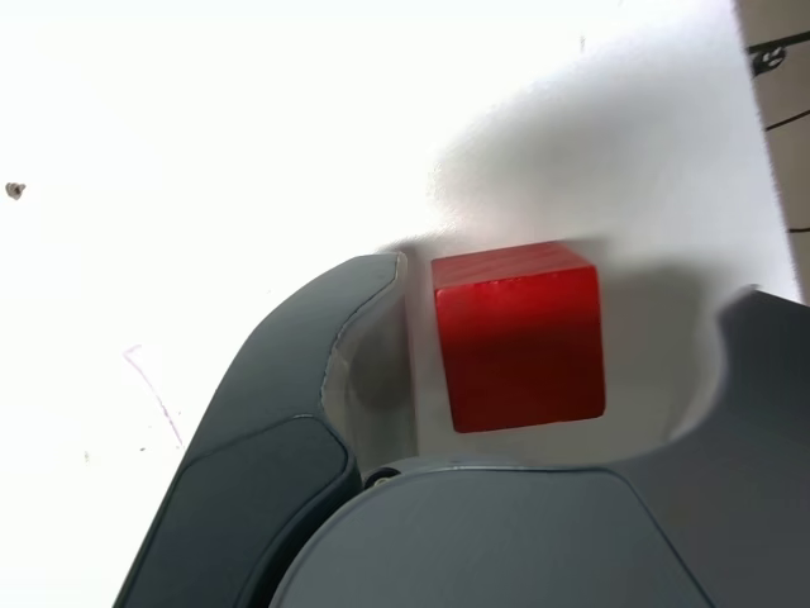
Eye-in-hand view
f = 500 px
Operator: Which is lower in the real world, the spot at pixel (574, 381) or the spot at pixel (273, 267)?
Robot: the spot at pixel (273, 267)
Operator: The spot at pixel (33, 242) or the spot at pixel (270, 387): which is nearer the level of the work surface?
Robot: the spot at pixel (33, 242)
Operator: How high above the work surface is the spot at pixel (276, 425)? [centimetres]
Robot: 8.7 cm
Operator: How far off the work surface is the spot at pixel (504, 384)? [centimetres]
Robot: 4.2 cm
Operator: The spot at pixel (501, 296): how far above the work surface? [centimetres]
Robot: 4.2 cm
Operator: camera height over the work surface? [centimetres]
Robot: 15.5 cm
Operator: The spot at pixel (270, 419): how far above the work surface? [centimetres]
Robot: 8.6 cm
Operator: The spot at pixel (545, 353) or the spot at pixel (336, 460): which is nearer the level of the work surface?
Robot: the spot at pixel (545, 353)
